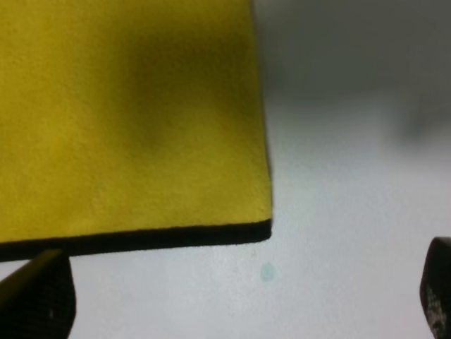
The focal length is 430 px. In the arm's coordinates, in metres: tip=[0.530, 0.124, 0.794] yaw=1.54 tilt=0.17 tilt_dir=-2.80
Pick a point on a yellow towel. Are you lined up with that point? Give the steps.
Yellow towel: at (132, 125)
Spot straight below the gripper: (245, 207)
Gap right in the image: about -0.046 m
Gap up in the image: about 0.036 m
Image right, in the arm's axes = (cos(yaw), sin(yaw)) = (cos(1.54), sin(1.54)) = (0.031, 1.000)
Image up, in the arm's axes = (-sin(yaw), cos(yaw)) = (-1.000, 0.031)
Move = gap right * image right + gap up * image up = -0.046 * (0.031, 1.000) + 0.036 * (-1.000, 0.031) = (-0.037, -0.045) m
New position = tip + move = (0.530, 0.124) + (-0.037, -0.045) = (0.493, 0.079) m
Length of the move = sqrt((-0.037)^2 + (-0.045)^2) = 0.058 m
Lined up (within 0.02 m)? 0.058 >= 0.02, so no
